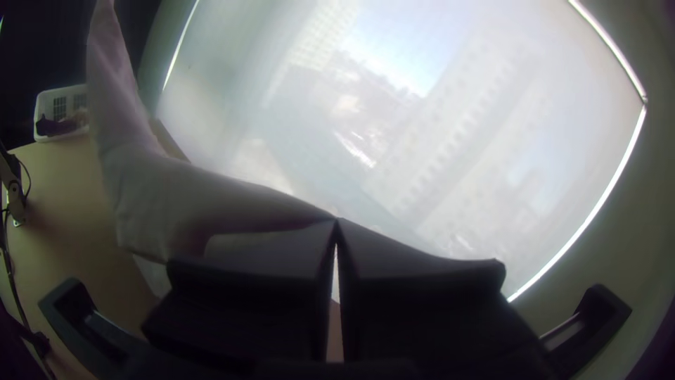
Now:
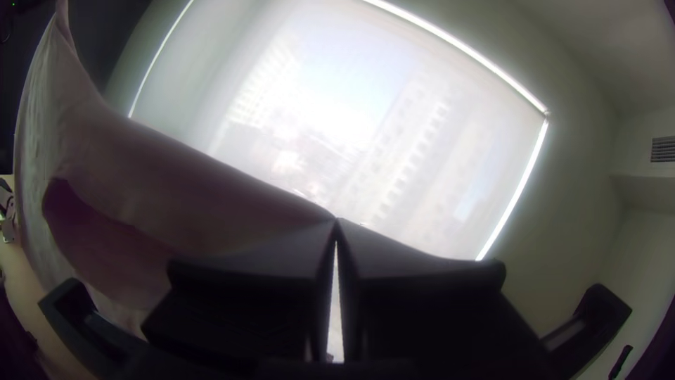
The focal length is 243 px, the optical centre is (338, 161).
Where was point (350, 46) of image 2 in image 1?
out of view
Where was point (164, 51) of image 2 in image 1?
out of view
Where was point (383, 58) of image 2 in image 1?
out of view
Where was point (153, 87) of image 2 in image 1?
[202, 23]
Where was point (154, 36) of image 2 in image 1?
out of view
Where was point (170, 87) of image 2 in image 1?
[222, 21]
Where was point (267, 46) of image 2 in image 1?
out of view
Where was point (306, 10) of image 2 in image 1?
out of view
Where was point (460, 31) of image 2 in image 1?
out of view
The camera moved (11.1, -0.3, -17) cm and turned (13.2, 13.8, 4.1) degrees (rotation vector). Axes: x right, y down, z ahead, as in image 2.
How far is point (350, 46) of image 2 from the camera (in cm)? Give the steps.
In image 1: out of view, so can't triangulate
Estimated depth ≈ 84.7 cm
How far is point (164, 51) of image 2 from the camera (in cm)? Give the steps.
In image 1: out of view, so can't triangulate
Estimated depth ≈ 100.5 cm
